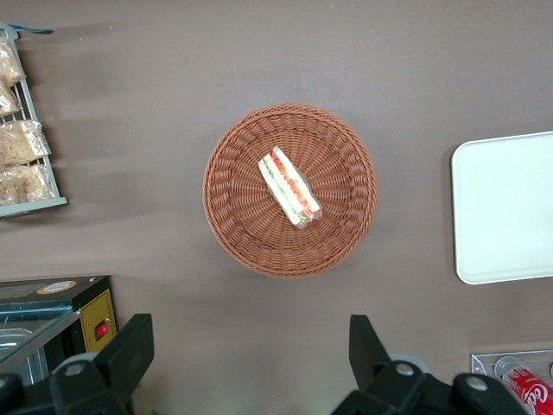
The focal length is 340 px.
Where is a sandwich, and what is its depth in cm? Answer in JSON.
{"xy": [289, 188], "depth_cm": 51.9}
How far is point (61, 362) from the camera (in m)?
0.534
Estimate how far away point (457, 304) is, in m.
0.641
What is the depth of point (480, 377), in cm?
9.6
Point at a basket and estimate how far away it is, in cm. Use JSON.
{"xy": [233, 190], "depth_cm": 60.8}
